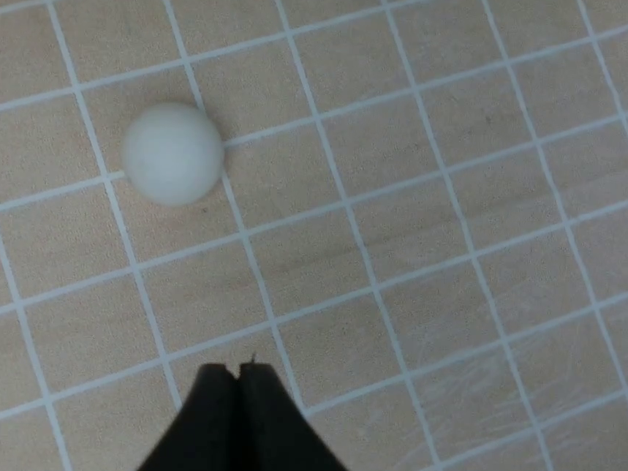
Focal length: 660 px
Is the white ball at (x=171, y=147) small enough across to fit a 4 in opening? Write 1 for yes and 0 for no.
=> 1
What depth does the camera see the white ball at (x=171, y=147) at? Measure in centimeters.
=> 24.4 cm
